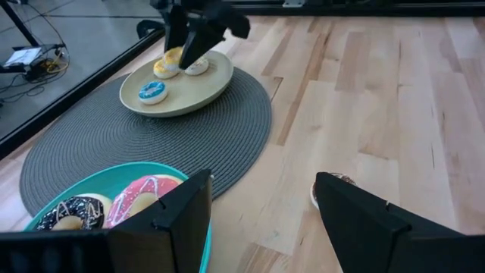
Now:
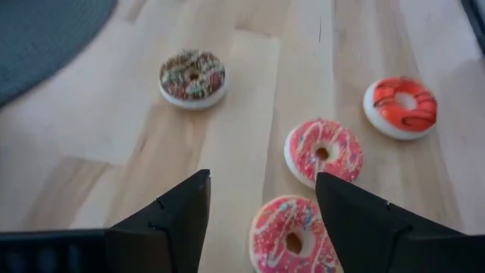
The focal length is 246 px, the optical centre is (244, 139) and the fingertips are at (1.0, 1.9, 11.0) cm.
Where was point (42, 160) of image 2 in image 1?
[236, 243]
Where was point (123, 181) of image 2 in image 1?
[291, 267]
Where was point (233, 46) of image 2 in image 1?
[359, 168]
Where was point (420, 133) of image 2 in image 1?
out of view
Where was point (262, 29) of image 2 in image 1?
[381, 153]
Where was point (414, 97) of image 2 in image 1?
out of view
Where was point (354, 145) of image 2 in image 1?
out of view
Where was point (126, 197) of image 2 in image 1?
out of view
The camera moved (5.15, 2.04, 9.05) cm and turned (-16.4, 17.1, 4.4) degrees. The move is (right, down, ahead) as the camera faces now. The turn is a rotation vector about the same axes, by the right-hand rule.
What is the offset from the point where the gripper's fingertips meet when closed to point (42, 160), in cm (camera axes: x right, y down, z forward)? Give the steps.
In image 1: (236, 243)
Lens distortion: small
Without the rotation = (236, 243) rotated by (16.4, -17.1, -4.4) degrees = (168, 173)
Disparity in x = 168 − 42 = 126 px
Pixels from centre = 168 − 244 = -76 px
Depth = (focal length × move right − pixels from centre × move ahead) ÷ disparity = (246 × 5.15 − (-76) × 9.05) ÷ 126 = (1266.9 − (-687.8)) ÷ 126 = 1954.7 ÷ 126 = 15.5 cm
Right of the camera ≈ -12.9 cm
Down from the camera ≈ 1.4 cm
Offset = (right, down, depth) − fingertips = (-12.9, 1.4, 15.5) − (1.0, 1.9, 11.0) = (-13.9, -0.5, 4.5) cm
Is that point where the fingertips would close? no
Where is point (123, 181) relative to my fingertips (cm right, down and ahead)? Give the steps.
In image 1: (291, 267)
Lens distortion: small
Without the rotation = (291, 267) rotated by (16.4, -17.1, -4.4) degrees = (222, 185)
Disparity in x = 222 − 123 = 99 px
Pixels from centre = 222 − 244 = -22 px
Depth = (focal length × move right − pixels from centre × move ahead) ÷ disparity = (246 × 5.15 − (-22) × 9.05) ÷ 99 = (1266.9 − (-199.1)) ÷ 99 = 1466 ÷ 99 = 14.8 cm
Right of the camera = (x − centre x) × depth ÷ focal length = (123 − 244) × 14.8 ÷ 246 = -7.3 cm
Down from the camera = (y − centre y) × depth ÷ focal length = (181 − 139) × 14.8 ÷ 246 = 2.5 cm
Offset = (right, down, depth) − fingertips = (-7.3, 2.5, 14.8) − (1.0, 1.9, 11.0) = (-8.3, 0.6, 3.8) cm
Is that point where the fingertips would close? no
